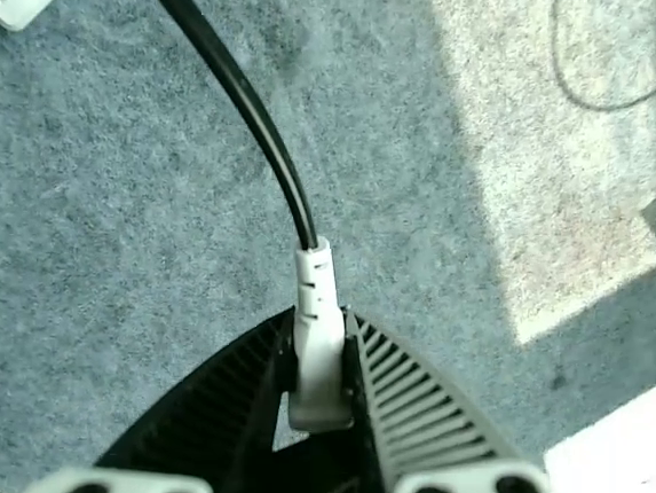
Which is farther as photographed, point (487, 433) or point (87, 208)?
point (87, 208)

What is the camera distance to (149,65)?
0.592ft

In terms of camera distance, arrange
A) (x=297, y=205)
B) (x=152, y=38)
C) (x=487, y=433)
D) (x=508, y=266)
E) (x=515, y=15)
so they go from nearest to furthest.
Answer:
(x=487, y=433)
(x=297, y=205)
(x=152, y=38)
(x=515, y=15)
(x=508, y=266)

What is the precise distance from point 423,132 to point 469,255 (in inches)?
3.04

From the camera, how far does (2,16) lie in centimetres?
14.5

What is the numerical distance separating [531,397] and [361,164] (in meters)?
0.23

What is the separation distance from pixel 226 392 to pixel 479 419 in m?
0.05

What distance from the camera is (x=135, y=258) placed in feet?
0.70

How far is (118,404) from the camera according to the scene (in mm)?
245

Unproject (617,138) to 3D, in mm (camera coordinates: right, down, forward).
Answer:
(146, -55, 262)

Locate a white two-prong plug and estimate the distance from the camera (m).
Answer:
[319, 362], 0.118 m

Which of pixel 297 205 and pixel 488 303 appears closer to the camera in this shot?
pixel 297 205

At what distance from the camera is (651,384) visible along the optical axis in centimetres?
39.6

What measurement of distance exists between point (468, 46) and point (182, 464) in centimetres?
19.3

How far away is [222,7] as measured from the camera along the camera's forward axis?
178 millimetres

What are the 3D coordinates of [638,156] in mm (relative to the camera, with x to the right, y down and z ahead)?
(163, -47, 273)

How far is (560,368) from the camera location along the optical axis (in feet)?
1.14

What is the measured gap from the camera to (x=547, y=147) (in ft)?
0.82
